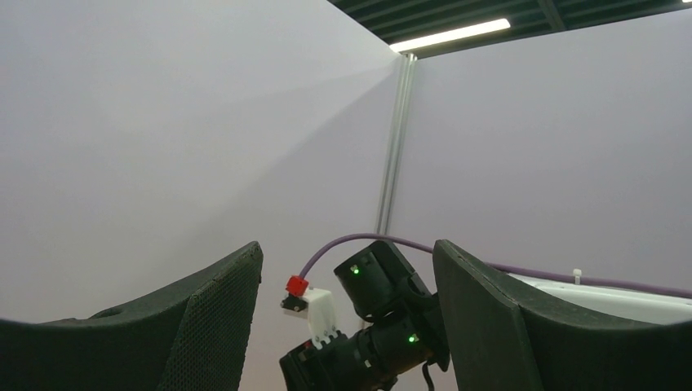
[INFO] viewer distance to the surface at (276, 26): 27.5 inches
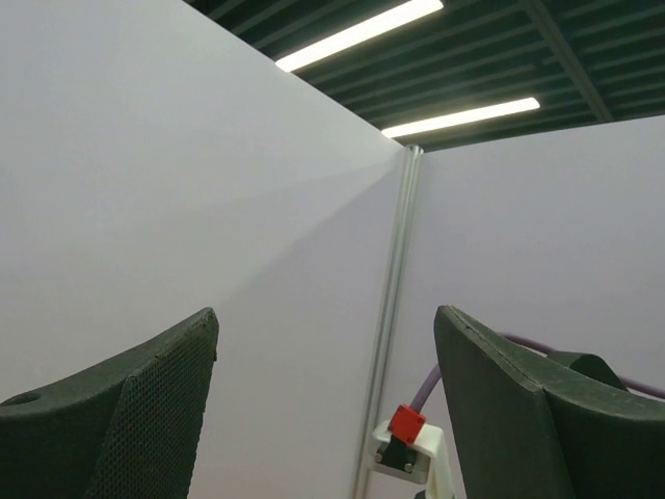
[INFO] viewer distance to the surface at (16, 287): 21.1 inches
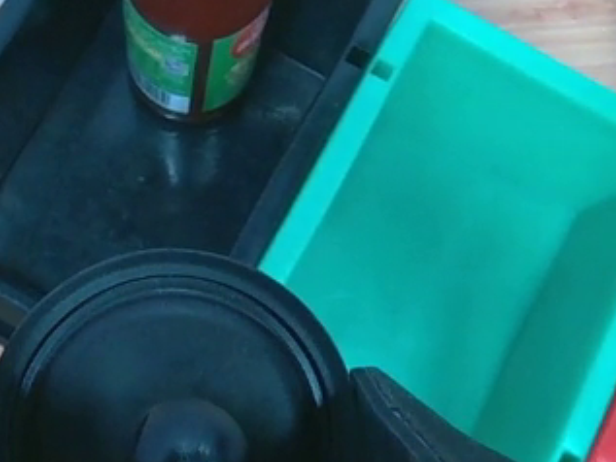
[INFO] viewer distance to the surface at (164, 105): 13.4 inches
